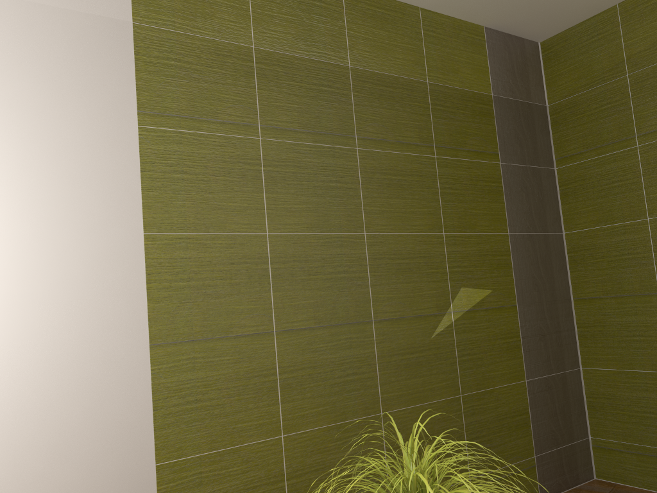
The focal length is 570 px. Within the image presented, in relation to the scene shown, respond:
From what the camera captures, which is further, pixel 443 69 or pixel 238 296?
pixel 443 69

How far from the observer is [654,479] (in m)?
3.14

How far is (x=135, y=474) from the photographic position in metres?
2.00

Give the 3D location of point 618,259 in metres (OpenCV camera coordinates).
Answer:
(1.68, 0.07, 3.29)

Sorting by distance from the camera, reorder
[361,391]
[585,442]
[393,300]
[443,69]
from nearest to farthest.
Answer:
[361,391] → [393,300] → [443,69] → [585,442]

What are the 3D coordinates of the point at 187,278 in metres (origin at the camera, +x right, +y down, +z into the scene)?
(-0.55, 0.13, 2.20)

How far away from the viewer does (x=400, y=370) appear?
8.90 feet

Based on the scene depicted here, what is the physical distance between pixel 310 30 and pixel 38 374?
1.87 m

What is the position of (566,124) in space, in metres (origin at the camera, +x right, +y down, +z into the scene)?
(1.49, -0.76, 3.56)

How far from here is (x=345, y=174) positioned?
2686 millimetres

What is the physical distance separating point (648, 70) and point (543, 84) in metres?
0.66

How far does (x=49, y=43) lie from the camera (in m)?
2.03

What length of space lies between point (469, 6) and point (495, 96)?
1.76ft

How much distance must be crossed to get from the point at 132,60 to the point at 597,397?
10.2 ft

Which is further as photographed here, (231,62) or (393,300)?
(393,300)

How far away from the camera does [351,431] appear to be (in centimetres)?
251

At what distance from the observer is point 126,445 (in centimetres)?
199

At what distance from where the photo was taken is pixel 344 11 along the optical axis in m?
2.82

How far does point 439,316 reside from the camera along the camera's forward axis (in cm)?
290

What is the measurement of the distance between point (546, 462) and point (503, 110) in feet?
6.73

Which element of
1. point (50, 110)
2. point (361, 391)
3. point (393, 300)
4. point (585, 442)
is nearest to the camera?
point (50, 110)

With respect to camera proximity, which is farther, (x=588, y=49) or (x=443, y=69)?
(x=588, y=49)

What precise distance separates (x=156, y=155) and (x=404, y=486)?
1525mm
